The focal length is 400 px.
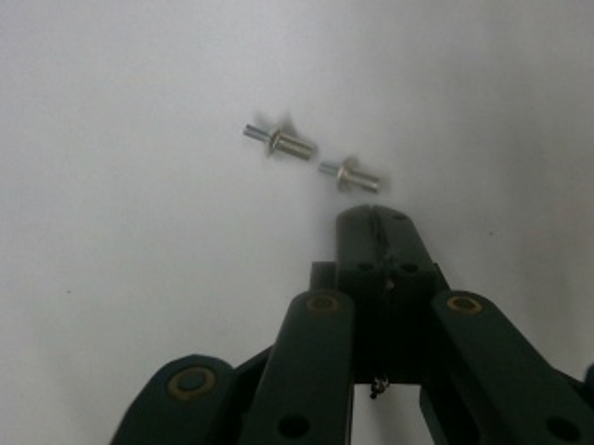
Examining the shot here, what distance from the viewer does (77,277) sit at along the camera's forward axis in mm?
119

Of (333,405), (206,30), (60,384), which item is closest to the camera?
(333,405)

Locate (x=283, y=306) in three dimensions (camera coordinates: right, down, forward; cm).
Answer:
(-0.4, 2.4, 11.7)

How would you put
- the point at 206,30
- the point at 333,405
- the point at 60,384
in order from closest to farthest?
1. the point at 333,405
2. the point at 206,30
3. the point at 60,384

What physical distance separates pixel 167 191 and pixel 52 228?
0.112 ft

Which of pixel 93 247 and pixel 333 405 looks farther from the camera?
pixel 93 247

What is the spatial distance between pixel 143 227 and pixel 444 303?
82 millimetres

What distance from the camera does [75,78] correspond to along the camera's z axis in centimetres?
10.6

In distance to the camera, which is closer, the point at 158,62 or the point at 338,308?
the point at 338,308

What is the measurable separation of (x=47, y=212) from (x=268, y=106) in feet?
0.220

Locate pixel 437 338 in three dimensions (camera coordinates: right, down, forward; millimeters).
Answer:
(24, 19, 66)

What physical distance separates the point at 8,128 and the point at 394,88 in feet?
0.330

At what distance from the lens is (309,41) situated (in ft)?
0.329

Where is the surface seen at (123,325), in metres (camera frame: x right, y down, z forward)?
(-0.050, 0.030, 0.121)

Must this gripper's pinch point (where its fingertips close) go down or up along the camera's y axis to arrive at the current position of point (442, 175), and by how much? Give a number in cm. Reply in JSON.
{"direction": "up", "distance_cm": 1.9}

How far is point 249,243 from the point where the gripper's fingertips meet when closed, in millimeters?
31

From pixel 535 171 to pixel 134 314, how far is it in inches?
4.69

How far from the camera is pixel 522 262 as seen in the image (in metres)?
0.109

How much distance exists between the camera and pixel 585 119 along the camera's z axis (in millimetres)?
99

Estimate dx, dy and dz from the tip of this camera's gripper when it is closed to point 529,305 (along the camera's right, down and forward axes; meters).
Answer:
(0.050, 0.018, 0.001)

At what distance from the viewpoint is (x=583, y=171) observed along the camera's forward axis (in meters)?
0.102

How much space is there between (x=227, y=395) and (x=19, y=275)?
0.095 meters

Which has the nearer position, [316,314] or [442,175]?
[316,314]

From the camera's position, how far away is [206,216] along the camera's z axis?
0.368 ft

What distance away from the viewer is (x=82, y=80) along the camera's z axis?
10.6 centimetres

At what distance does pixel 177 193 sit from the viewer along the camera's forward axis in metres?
0.111

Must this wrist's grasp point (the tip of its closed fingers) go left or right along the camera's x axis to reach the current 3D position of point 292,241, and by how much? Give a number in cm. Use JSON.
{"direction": "left", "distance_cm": 1.9}
